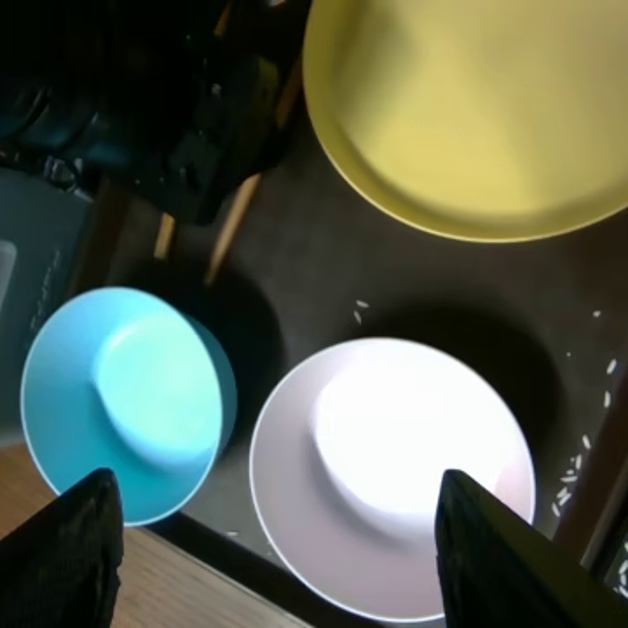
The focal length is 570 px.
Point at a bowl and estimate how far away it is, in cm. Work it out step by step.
Position in the image: (384, 416)
Edge pixels: (291, 571), (479, 376)
Size in pixels = sqrt((479 - 291)^2 + (571 - 376)^2) = 271 px
Actual size ≈ 12.2 cm
Distance = focal length * actual size / size in pixels = 570 * 12.2 / 271 = 25.7 cm
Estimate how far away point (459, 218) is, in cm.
26.8
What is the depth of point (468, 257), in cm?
27.0
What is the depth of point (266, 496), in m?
0.263
